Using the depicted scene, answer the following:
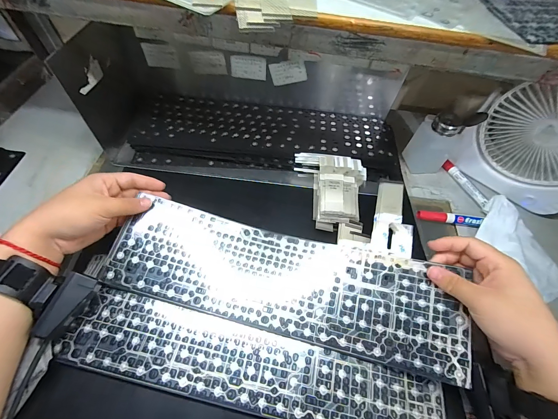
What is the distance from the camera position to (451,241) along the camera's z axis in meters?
0.31

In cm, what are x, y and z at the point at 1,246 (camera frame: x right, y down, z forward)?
(-28.3, 3.7, 27.7)

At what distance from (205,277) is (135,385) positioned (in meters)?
0.13

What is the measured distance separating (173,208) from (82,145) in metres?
0.23

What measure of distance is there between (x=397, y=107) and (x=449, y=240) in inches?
17.23

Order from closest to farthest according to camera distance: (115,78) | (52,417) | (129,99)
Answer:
1. (52,417)
2. (115,78)
3. (129,99)

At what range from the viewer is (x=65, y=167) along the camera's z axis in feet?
1.46

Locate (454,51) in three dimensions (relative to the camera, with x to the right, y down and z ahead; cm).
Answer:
(17.1, -15.4, 26.5)

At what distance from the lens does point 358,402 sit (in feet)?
0.94

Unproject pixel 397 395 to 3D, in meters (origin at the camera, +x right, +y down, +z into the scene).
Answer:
(0.128, 0.201, 0.294)

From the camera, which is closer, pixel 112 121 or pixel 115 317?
pixel 115 317

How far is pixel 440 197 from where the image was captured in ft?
1.55

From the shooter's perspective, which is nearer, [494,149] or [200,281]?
[200,281]

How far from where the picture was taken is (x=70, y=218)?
0.30 metres

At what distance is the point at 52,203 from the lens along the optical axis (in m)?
0.30

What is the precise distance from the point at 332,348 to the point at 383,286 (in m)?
0.09

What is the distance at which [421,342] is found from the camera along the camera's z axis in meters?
0.30

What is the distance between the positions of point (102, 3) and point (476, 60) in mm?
373

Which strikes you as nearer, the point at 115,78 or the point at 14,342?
the point at 14,342

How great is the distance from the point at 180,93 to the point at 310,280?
1.466 ft

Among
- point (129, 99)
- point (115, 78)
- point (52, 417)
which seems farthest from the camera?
point (129, 99)

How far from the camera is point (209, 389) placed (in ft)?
0.94

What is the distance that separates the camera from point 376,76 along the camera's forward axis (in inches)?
18.58
